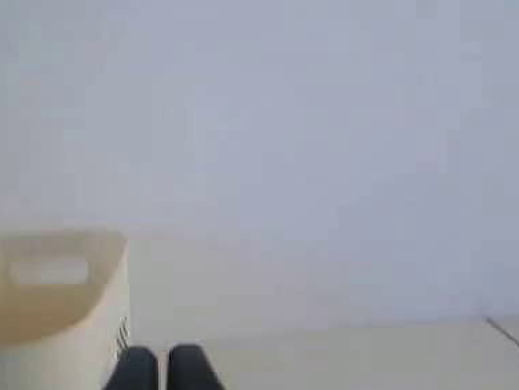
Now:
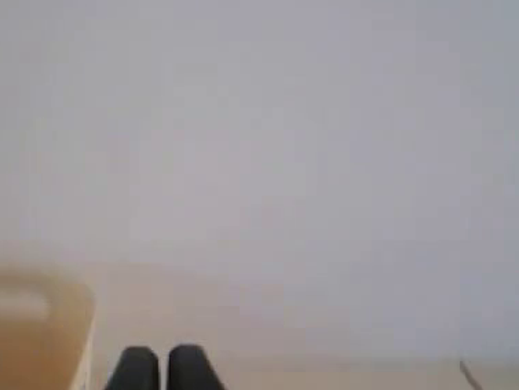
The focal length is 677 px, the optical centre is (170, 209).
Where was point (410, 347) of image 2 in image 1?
[430, 301]
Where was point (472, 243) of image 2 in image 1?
[463, 183]
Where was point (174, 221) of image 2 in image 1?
[192, 187]
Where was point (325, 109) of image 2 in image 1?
[307, 68]
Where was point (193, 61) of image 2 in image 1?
[191, 37]
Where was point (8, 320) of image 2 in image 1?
[53, 284]
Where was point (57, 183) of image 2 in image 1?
[88, 160]
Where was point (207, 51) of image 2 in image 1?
[201, 27]
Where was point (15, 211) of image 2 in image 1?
[55, 190]
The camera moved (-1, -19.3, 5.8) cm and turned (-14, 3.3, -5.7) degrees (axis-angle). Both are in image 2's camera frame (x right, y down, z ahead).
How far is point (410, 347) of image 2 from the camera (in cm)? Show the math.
Match in image 1: (430, 301)
Lens distortion: small
Without the rotation = (430, 301) rotated by (14, -3.3, 5.7) degrees = (382, 158)
Disparity in y = 158 − 347 = -189 px
Pixels from centre = 158 − 209 = -51 px
Depth = (focal length × move down − pixels from centre × move ahead) ÷ disparity = (677 × (-19.3) − (-51) × 5.8) ÷ (-189) = (-13066.1 − (-295.8)) ÷ (-189) = -12770.3 ÷ (-189) = 67.6 cm
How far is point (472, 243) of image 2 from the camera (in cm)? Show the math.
Match in image 1: (463, 183)
Lens distortion: small
Without the rotation = (463, 183) rotated by (14, -3.3, 5.7) degrees = (436, 44)
Disparity in y = 44 − 243 = -199 px
Pixels from centre = 44 − 209 = -165 px
Depth = (focal length × move down − pixels from centre × move ahead) ÷ disparity = (677 × (-19.3) − (-165) × 5.8) ÷ (-199) = (-13066.1 − (-957)) ÷ (-199) = -12109.1 ÷ (-199) = 60.8 cm
